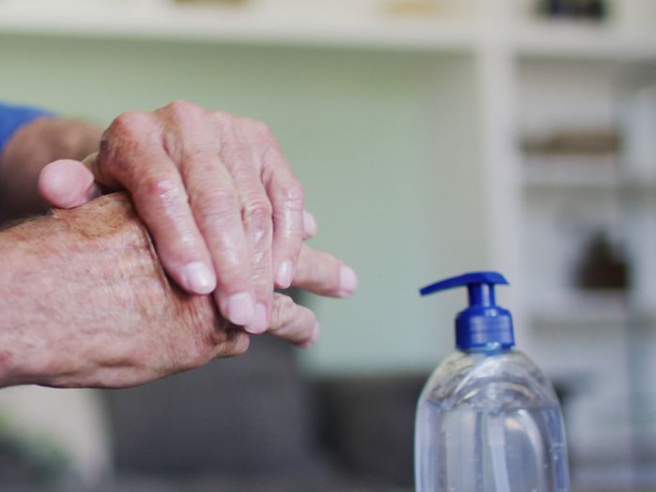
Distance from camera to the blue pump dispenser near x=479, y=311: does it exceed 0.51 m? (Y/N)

Y

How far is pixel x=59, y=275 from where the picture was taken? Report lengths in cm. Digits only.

82.1

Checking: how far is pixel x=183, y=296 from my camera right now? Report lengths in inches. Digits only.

34.8

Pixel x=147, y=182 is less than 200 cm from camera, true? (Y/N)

Y

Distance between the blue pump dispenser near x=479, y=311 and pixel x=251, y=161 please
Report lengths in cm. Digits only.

18.8

